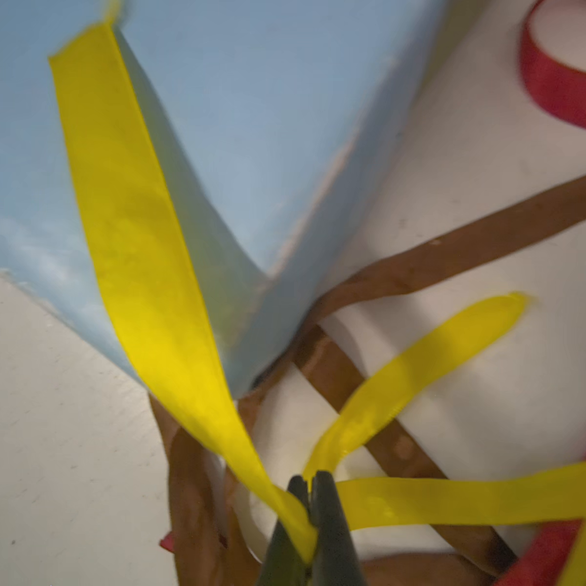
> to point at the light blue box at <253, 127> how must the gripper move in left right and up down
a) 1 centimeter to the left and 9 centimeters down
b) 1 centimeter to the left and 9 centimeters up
b) 1 centimeter to the left and 9 centimeters up
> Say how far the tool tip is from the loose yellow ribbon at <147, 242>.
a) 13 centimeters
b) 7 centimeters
b) 7 centimeters
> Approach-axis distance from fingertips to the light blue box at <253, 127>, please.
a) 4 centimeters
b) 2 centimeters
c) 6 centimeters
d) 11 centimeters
a) 4 centimeters
